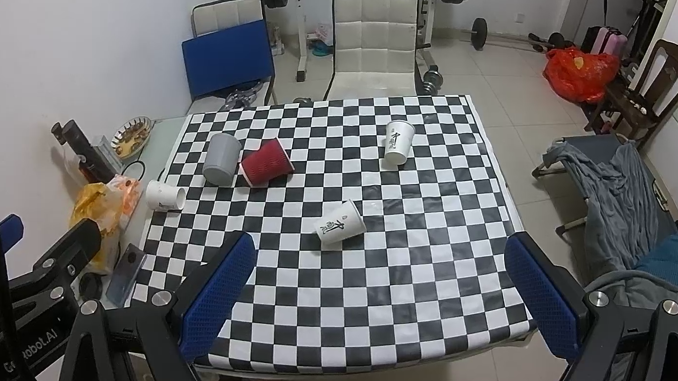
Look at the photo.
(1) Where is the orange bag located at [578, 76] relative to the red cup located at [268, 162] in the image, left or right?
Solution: right
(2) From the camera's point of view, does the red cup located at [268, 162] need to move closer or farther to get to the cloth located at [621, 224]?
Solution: farther
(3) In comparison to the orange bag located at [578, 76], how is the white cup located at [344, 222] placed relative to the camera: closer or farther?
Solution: closer
